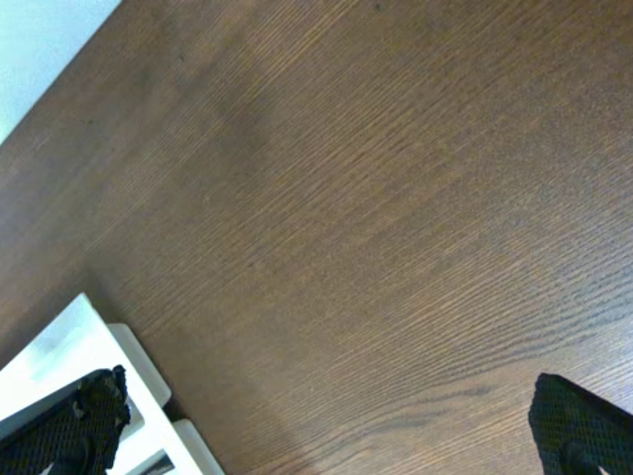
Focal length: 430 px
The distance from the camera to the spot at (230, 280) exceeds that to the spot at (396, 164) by 5 cm.
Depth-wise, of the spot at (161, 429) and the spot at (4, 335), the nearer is the spot at (161, 429).
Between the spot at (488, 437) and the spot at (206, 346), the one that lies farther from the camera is the spot at (206, 346).
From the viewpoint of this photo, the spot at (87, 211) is 40 cm away.
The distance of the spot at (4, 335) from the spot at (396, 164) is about 44 cm.
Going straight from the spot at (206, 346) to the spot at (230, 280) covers 6 cm.
